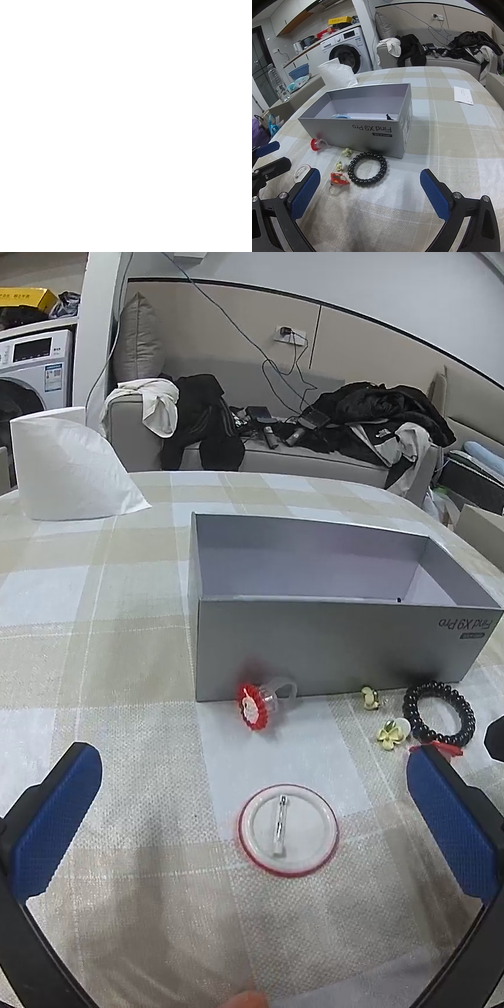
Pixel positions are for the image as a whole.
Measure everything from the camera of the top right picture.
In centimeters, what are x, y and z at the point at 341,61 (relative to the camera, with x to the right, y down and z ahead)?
(-46.9, -86.9, 139.1)

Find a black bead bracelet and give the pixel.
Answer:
[367,168]

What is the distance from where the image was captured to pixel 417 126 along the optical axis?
7.60 inches

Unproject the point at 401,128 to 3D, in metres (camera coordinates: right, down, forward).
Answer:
(0.026, 0.003, 0.127)

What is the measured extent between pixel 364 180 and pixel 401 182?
4.5 centimetres

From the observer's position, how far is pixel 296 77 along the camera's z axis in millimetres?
625

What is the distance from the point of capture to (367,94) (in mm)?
218

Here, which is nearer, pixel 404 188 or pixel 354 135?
pixel 404 188

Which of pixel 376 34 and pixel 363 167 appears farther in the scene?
pixel 376 34

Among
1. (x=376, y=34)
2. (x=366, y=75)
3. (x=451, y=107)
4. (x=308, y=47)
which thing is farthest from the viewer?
(x=308, y=47)

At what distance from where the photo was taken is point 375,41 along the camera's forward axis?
1138 millimetres

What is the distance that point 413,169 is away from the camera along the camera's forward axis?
137 millimetres

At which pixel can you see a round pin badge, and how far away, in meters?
(300, 171), 0.166 meters

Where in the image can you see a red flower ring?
(317, 144)

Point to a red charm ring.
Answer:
[339, 179]

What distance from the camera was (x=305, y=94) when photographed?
49.2cm

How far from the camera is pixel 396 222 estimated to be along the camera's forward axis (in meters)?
0.093

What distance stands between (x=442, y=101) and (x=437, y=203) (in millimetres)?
224

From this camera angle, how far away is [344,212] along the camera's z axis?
10.8 centimetres

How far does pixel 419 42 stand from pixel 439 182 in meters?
1.503

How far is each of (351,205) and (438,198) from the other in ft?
0.322

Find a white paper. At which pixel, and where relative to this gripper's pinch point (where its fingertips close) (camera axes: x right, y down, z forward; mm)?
(463, 96), offset (217, -122, 106)

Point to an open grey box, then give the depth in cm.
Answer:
(359,134), 14.5 cm
